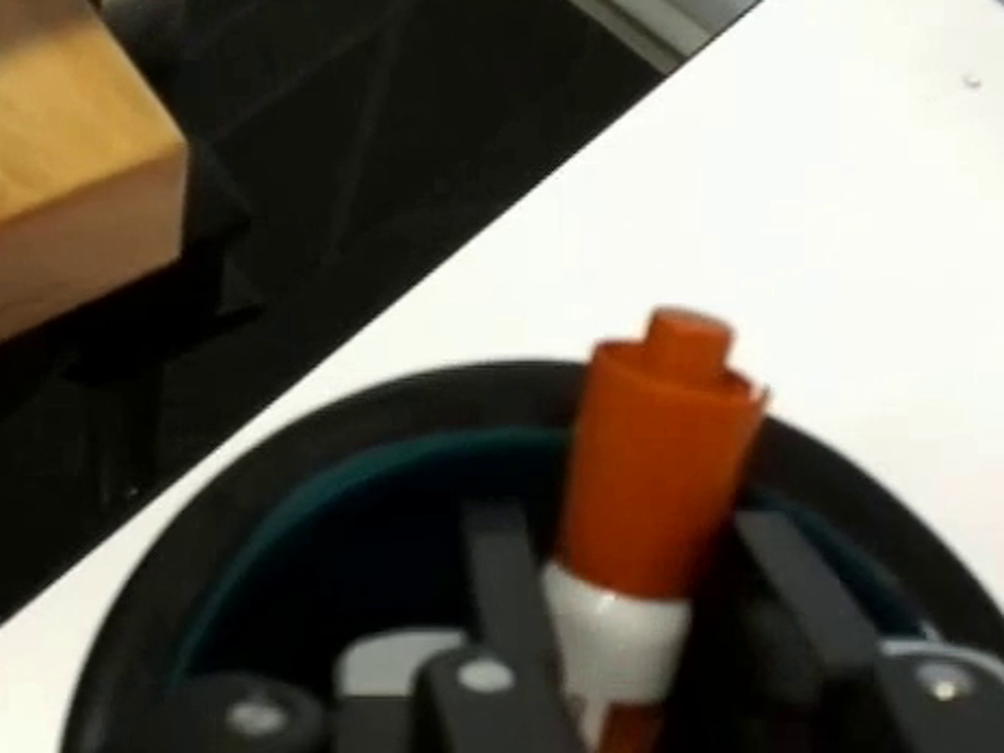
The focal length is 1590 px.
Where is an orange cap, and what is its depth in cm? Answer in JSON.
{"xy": [671, 410], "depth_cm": 16.2}
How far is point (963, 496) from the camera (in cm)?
28.6
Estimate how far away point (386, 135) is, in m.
1.332
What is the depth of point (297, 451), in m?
0.195
